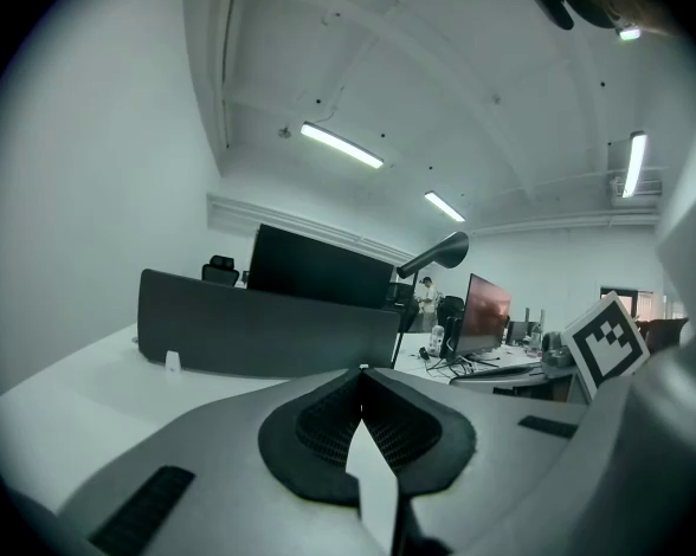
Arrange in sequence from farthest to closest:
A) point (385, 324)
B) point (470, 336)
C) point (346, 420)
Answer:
1. point (470, 336)
2. point (385, 324)
3. point (346, 420)

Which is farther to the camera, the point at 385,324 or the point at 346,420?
the point at 385,324

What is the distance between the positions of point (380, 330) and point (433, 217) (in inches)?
179.77

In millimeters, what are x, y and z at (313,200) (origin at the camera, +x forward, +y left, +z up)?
(3300, 687, 1504)

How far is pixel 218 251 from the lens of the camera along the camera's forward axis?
289.5 cm

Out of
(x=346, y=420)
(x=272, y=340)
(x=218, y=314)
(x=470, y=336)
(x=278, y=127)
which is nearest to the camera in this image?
(x=346, y=420)

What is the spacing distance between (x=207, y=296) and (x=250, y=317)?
122 mm

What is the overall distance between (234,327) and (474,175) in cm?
395.0

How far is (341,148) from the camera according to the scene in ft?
7.000

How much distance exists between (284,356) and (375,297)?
482mm

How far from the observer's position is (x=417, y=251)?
429.3 centimetres

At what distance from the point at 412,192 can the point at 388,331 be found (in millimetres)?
3786

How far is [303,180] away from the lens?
10.549ft

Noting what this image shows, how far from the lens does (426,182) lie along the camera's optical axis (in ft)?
10.412

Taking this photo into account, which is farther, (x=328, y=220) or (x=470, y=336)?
(x=328, y=220)

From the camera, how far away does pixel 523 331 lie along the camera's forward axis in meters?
1.416

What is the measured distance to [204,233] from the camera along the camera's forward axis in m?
2.615

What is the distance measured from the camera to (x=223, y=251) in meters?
2.932

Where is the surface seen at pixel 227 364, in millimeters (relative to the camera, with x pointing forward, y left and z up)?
(414, 332, -235)

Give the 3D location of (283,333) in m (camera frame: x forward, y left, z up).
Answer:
(0.477, 0.182, -0.154)

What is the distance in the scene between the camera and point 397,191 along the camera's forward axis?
142.34 inches

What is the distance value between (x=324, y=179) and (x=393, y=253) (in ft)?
7.094
